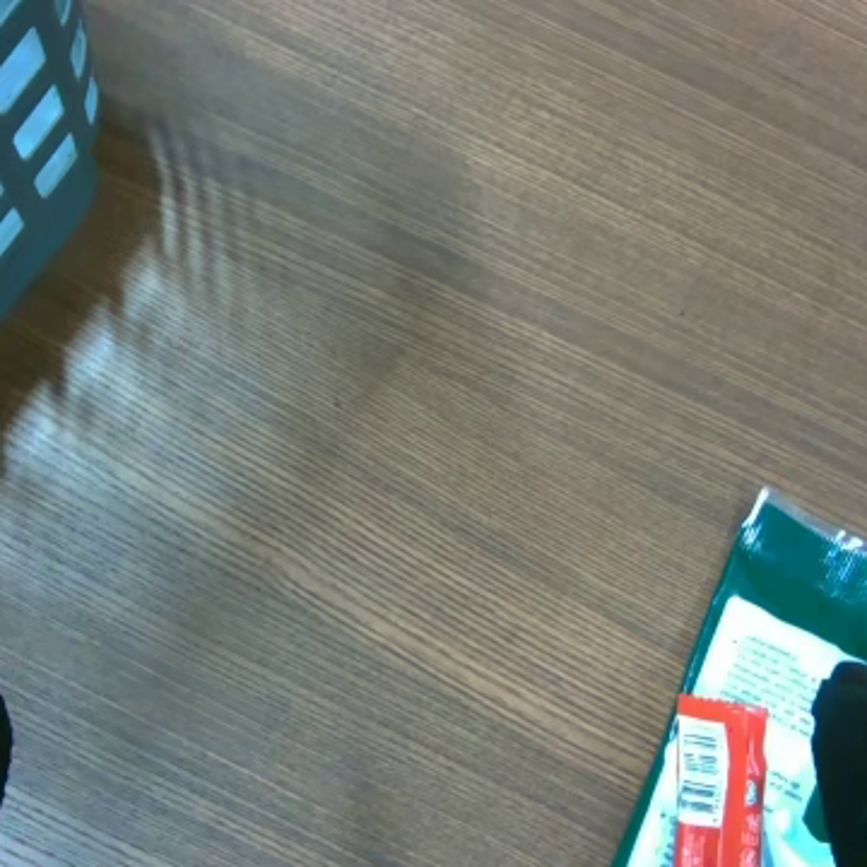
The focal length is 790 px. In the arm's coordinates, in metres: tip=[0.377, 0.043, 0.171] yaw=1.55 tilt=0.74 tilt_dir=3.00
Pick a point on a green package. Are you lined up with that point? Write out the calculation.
Green package: at (824, 603)
Spot straight below the gripper: (355, 678)
Error right in the image ~ 0.175 m
Error up in the image ~ 0.027 m
Image right, in the arm's axes = (cos(yaw), sin(yaw)) = (cos(1.55), sin(1.55)) = (0.021, 1.000)
Image up, in the arm's axes = (-sin(yaw), cos(yaw)) = (-1.000, 0.021)
Move = error right * image right + error up * image up = 0.175 * (0.021, 1.000) + 0.027 * (-1.000, 0.021) = (-0.023, 0.176) m
Target = tip + move = (0.377, 0.043) + (-0.023, 0.176) = (0.354, 0.219) m
Distance to move = sqrt((-0.023)**2 + 0.176**2) = 0.177 m
Lined up (within 0.02 m)? 0.177 >= 0.02, so no
